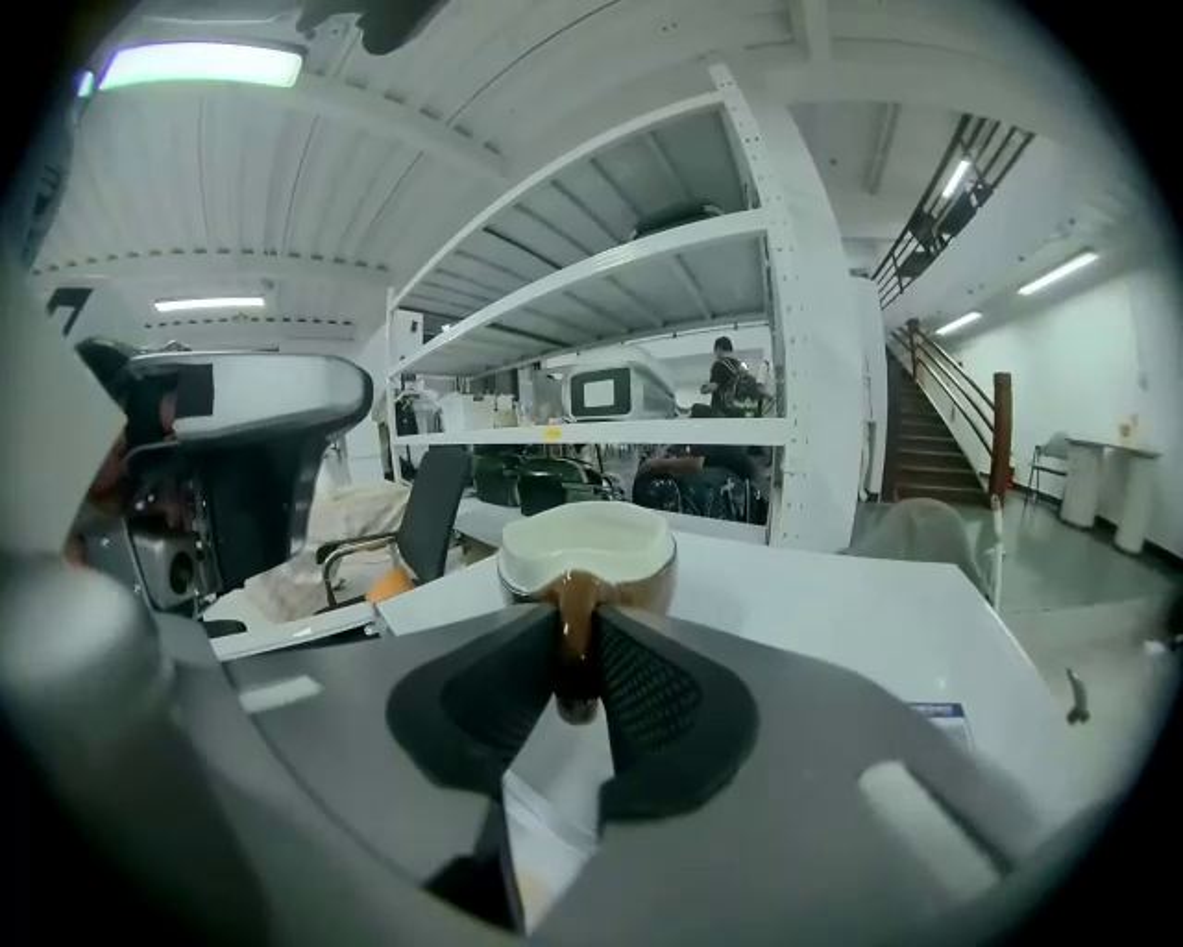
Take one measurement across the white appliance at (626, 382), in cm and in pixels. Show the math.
Real span: about 34.4 cm
Edge pixels: (564, 385), (671, 381)
Apparent span = sqrt((671 - 564)^2 + (385 - 381)^2) = 107 px
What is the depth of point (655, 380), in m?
0.790
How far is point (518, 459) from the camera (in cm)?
130.5
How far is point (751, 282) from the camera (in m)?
0.641
